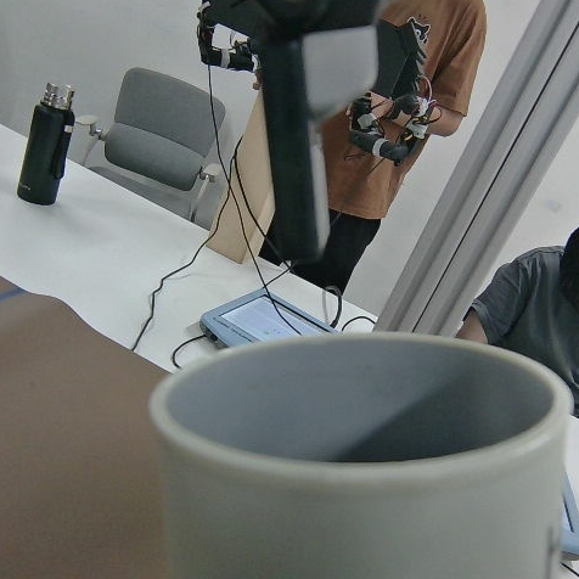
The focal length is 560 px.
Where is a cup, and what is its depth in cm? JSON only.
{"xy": [460, 499], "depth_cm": 10.4}
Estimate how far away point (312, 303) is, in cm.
114.8
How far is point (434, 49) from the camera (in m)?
1.48
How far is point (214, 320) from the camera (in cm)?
88.2
